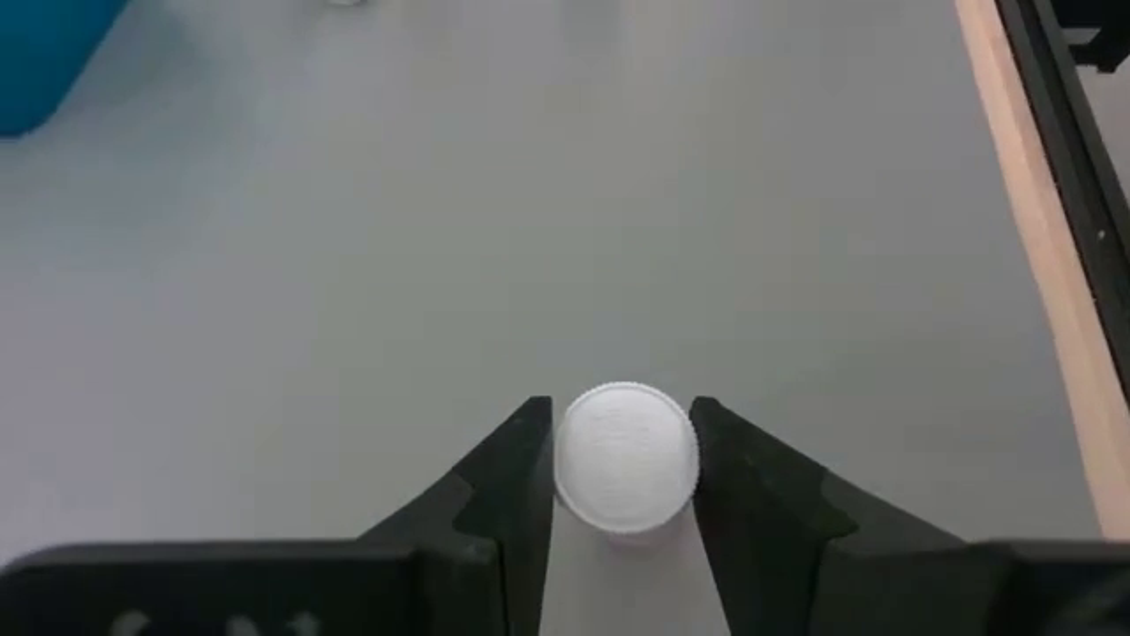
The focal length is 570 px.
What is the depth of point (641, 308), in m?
0.185
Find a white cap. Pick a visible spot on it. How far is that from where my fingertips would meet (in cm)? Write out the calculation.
Where the fingertips would meet: at (622, 423), depth ≈ 11.0 cm
White cap: at (625, 442), depth ≈ 10.1 cm
Forward = object depth − fingertip depth = 10.1 − 11.0 = -0.9 cm
Right of the fingertips ≈ 0.0 cm
Down from the fingertips ≈ 0.2 cm
Distance = √(forward² + right² + down²) = √((-0.9)² + 0.0² + 0.2²) = 0.9 cm
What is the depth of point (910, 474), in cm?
16.0
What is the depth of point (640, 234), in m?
0.196
